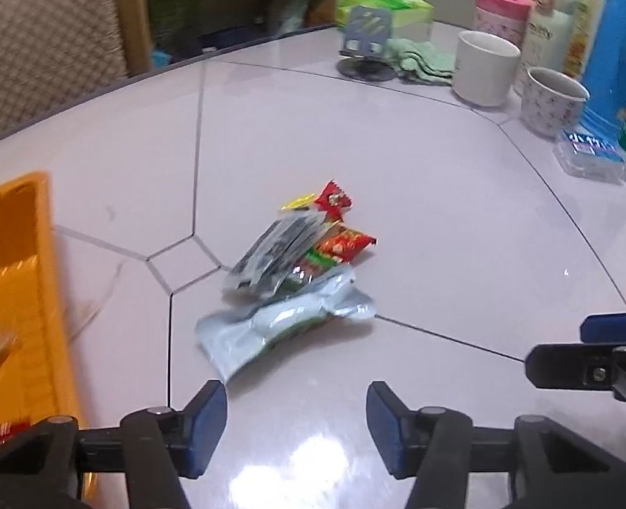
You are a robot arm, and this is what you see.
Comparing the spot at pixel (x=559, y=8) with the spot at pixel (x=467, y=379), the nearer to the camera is the spot at pixel (x=467, y=379).
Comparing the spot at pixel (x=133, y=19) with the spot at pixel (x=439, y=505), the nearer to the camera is the spot at pixel (x=439, y=505).
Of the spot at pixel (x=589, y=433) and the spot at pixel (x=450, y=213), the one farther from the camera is the spot at pixel (x=450, y=213).
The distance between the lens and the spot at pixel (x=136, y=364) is 28 cm.
